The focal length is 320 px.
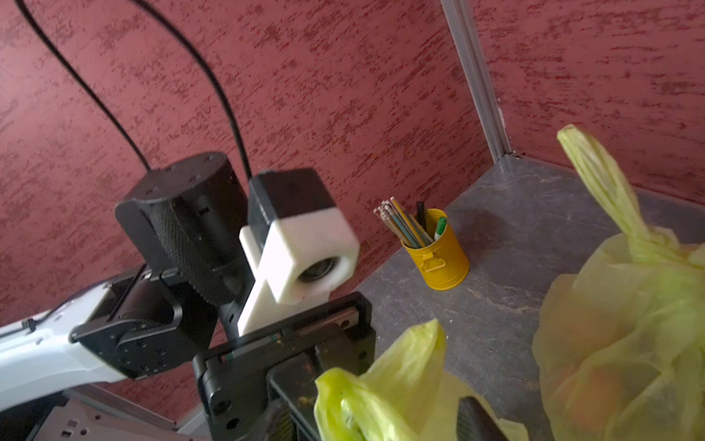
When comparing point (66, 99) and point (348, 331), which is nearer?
point (348, 331)

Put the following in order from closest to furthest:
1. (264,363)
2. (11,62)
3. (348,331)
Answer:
(264,363)
(348,331)
(11,62)

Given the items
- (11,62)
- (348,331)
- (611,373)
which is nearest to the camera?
(348,331)

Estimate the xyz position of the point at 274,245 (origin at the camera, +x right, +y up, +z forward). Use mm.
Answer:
(-28, -9, 117)

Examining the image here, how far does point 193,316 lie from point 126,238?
1.510ft

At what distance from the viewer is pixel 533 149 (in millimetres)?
719

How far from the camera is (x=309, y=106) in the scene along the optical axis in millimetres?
617

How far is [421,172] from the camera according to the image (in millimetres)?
755

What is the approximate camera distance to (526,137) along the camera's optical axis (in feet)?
2.345

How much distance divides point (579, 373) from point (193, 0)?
2.216 ft

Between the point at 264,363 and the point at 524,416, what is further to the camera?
the point at 524,416

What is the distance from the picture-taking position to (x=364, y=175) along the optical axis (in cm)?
70.5

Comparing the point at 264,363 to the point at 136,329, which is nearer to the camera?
the point at 264,363

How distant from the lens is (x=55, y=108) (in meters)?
0.495

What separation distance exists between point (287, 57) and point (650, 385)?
62.5 centimetres

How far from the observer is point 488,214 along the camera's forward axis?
66.5 cm

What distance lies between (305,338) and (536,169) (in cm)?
68.3

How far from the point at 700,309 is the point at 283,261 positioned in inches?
12.07

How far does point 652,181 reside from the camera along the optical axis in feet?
1.661

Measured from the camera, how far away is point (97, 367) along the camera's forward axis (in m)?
0.238

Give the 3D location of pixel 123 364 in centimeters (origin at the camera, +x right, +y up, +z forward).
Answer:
(-16.4, -9.7, 23.4)

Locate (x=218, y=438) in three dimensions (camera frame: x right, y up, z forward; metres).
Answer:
(-0.066, -0.101, 0.156)

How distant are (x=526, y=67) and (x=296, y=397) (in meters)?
0.668
